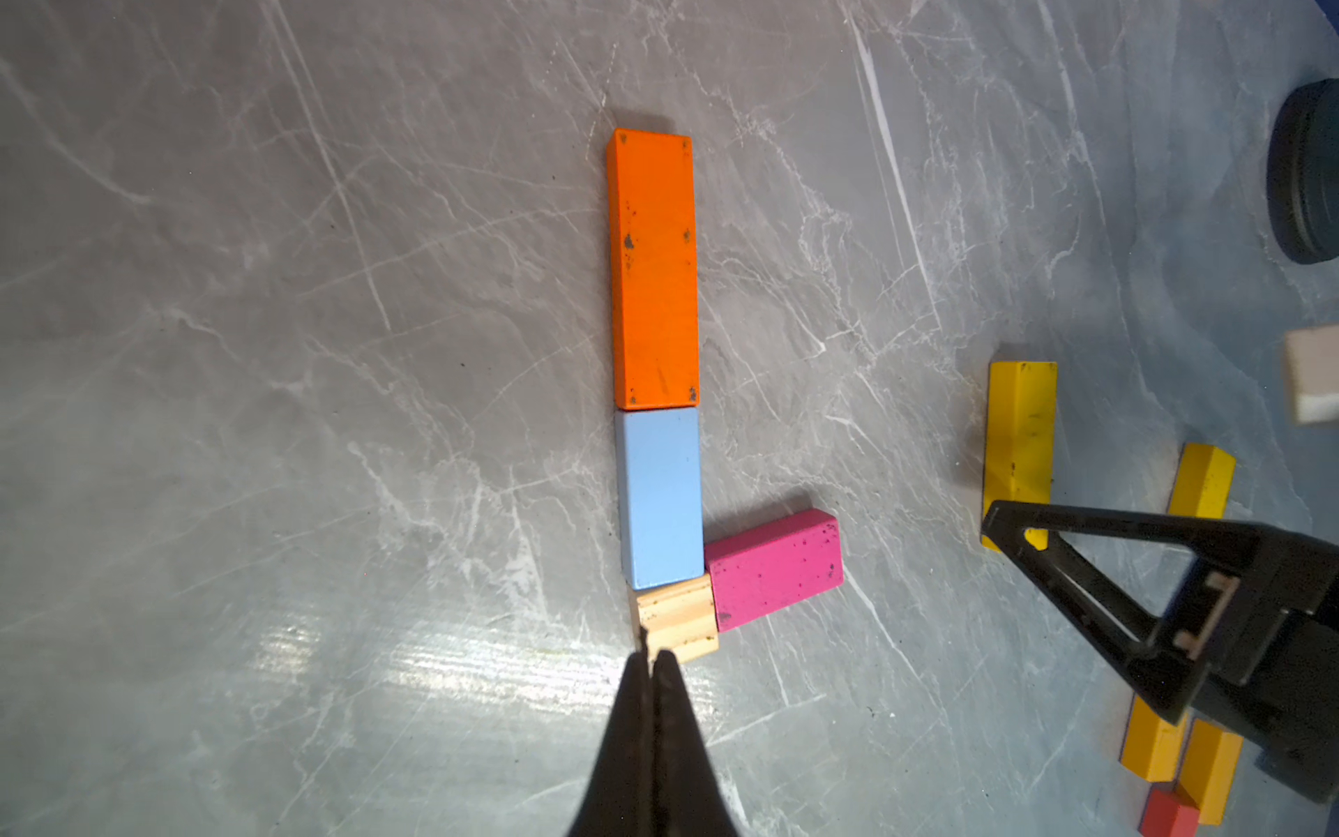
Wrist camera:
The pink brick at pixel (775, 568) to the orange brick at pixel (653, 268), how far? [inches] Number only.
4.7
Estimate how far the plain wood cube at pixel (676, 615) lies from the light blue brick at pixel (662, 499) in the physical scene. [inches] Number only.
1.7
open gripper how much for the light blue brick at pixel (662, 499)? [inches] Number only.
1.2
how big is the light blue brick at pixel (662, 499) lengthwise
[inches] Number only.
2.4
